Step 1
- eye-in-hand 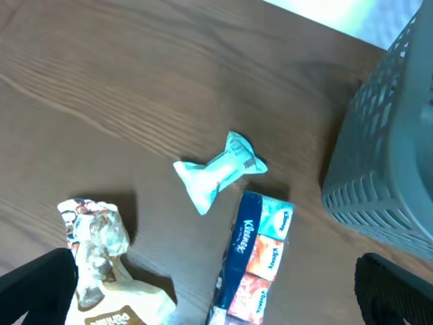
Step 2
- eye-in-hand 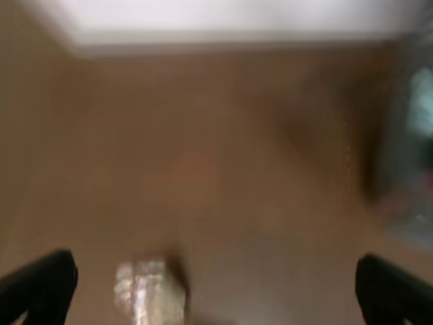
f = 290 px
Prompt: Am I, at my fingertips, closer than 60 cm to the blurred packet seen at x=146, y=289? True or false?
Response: true

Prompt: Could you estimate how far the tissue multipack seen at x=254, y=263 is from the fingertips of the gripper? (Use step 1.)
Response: approx. 30.6 cm

